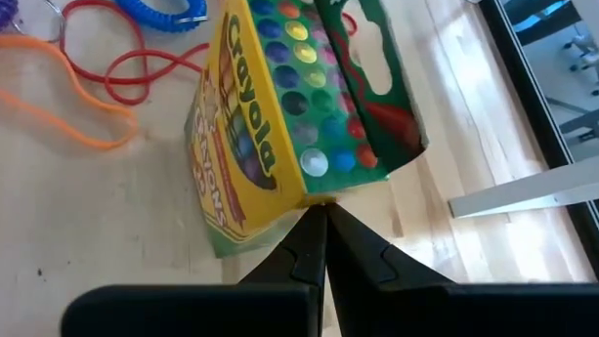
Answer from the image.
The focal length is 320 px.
the point at (497, 118) observed depth: 36.3 cm
closer one (the point at (143, 51), the point at (64, 136)): The point at (64, 136)
the point at (143, 51) distance from the point at (201, 62): 3.4 cm
the point at (201, 62) depth (from camera): 19.6 cm
measured depth of the point at (394, 206): 23.2 cm
the point at (39, 111) distance to camera: 14.3 cm
camera-to-point at (177, 197) distance: 16.0 cm
